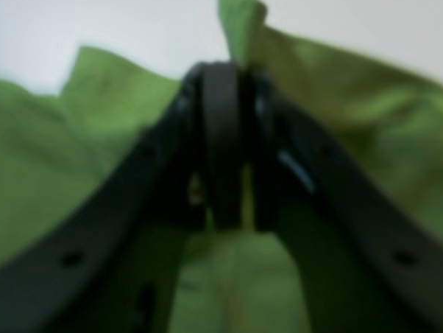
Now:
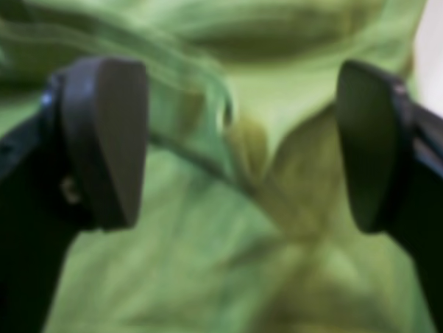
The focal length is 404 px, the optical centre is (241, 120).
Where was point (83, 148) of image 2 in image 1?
on the gripper
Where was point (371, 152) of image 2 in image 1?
on the gripper
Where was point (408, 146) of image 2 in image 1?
on the gripper
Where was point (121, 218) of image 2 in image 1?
on the gripper
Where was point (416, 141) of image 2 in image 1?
on the gripper
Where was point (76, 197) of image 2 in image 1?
on the gripper
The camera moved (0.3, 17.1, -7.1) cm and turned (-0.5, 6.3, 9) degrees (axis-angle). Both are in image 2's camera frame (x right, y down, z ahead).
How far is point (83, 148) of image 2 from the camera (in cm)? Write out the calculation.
Same point in image 1: it moves with the camera, so can't triangulate
Depth by eye ≈ 7.7 cm
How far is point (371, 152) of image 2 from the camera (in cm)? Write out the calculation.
Same point in image 1: it moves with the camera, so can't triangulate
Depth by eye ≈ 9.1 cm
